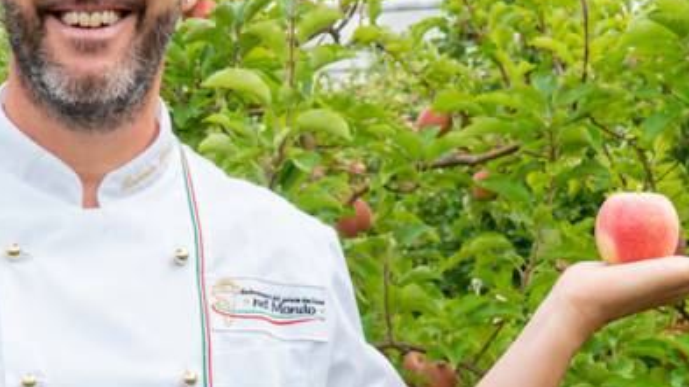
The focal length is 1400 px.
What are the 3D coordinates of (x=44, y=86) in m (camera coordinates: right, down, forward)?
(-0.29, -0.10, 1.34)

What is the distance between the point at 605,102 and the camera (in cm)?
226

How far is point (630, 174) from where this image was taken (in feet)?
8.28

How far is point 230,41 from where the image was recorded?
245 cm

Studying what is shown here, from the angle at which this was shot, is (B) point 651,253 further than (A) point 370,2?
No

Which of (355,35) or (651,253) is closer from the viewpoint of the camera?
(651,253)

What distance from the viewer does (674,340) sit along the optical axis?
220cm

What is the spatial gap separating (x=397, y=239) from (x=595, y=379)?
1.61ft

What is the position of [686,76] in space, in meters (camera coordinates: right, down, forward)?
(0.56, -0.19, 2.32)

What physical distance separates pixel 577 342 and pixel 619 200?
516 mm

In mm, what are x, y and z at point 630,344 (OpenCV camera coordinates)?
(443, 234, 2200)

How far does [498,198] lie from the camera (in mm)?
2544

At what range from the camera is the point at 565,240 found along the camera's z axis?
230 centimetres

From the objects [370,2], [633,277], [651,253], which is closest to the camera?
[633,277]

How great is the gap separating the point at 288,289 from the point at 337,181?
2.90ft

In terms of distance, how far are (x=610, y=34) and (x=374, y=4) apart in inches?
20.3

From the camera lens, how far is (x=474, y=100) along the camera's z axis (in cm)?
227

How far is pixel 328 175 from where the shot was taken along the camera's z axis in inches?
104

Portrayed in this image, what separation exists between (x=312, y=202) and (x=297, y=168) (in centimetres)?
10

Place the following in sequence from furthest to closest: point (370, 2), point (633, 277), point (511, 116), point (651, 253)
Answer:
point (370, 2)
point (511, 116)
point (651, 253)
point (633, 277)

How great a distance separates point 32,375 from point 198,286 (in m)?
0.21

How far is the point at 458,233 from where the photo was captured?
132 inches

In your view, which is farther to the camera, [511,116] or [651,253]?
[511,116]
